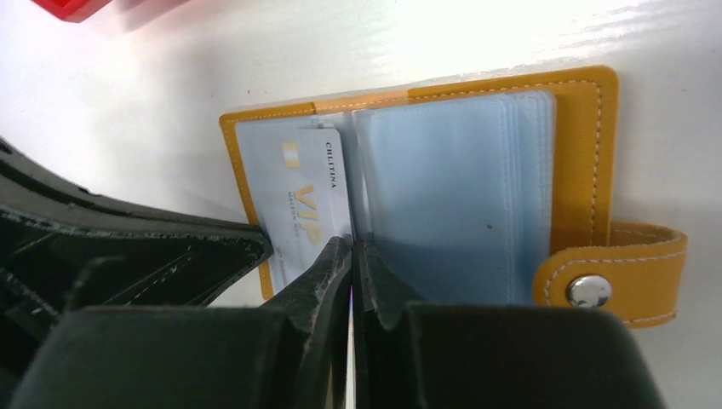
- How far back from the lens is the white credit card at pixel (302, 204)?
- It's roughly 0.163 m from the lens.
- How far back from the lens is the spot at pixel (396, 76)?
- It's roughly 0.131 m from the lens.
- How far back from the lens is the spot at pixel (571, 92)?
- It's roughly 0.099 m from the lens.
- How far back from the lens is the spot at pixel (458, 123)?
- It's roughly 0.111 m from the lens.
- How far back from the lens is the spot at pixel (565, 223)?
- It's roughly 0.107 m from the lens.
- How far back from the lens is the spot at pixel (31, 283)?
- It's roughly 0.129 m from the lens.
